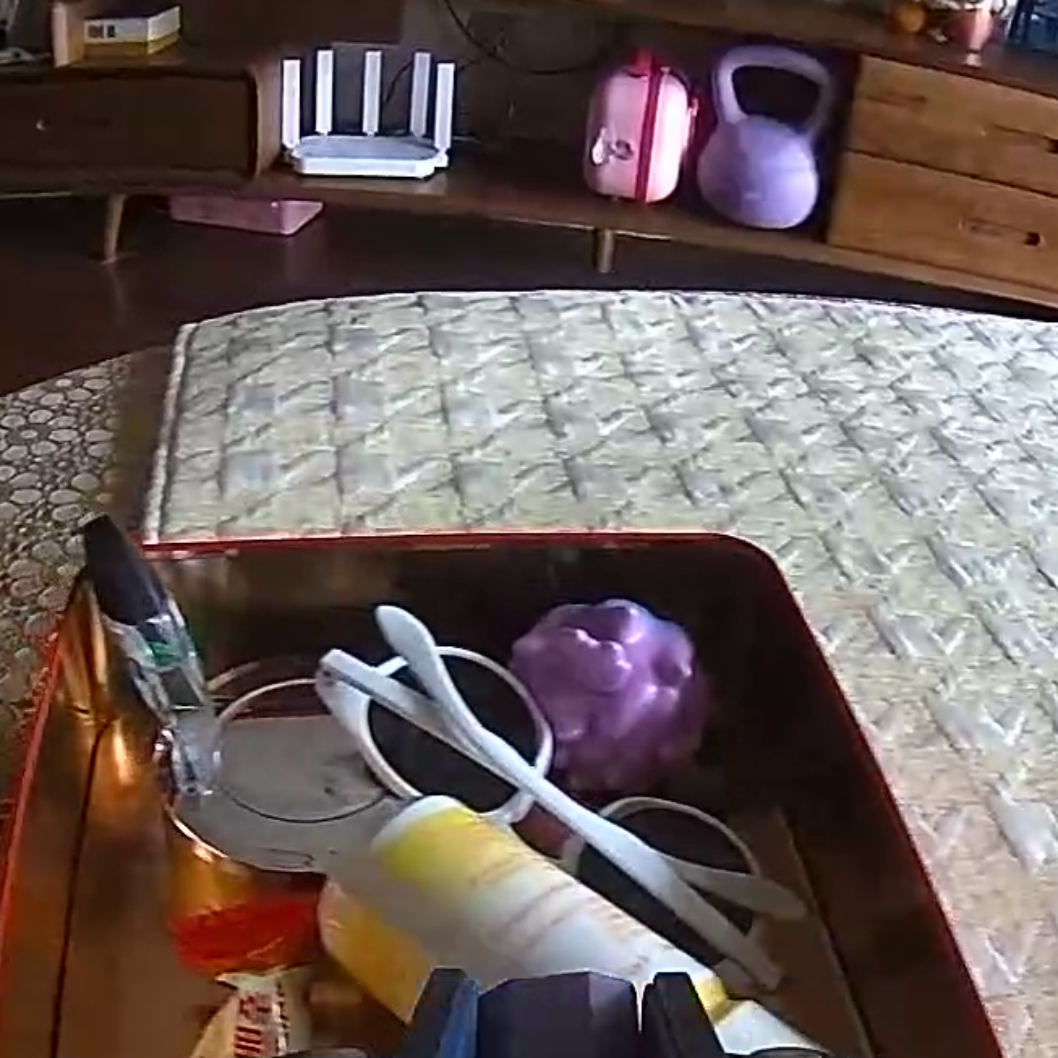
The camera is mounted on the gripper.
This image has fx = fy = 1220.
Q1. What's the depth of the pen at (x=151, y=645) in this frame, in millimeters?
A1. 276

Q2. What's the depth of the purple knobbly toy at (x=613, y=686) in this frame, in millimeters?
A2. 287

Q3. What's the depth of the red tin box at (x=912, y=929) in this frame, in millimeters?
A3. 240

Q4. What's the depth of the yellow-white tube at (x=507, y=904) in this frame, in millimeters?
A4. 234

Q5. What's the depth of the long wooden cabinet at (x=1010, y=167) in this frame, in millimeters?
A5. 1511

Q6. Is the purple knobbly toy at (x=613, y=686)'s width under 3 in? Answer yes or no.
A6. Yes

